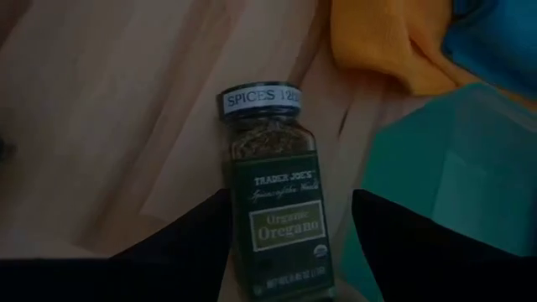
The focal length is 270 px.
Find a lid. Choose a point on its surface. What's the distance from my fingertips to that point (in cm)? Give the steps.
Where the fingertips would meet: pixel (297, 199), depth ≈ 10.9 cm
Lid: pixel (269, 97), depth ≈ 12.4 cm
Forward = object depth - fingertip depth = 12.4 - 10.9 = 1.5 cm
Right of the fingertips ≈ -1.1 cm
Down from the fingertips ≈ -4.3 cm
Distance = √(forward² + right² + down²) = √(1.5² + (-1.1)² + (-4.3)²) = 4.7 cm
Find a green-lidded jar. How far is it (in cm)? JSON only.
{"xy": [280, 246], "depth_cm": 11.1}
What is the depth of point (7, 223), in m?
0.124
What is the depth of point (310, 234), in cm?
11.6
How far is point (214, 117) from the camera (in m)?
0.157
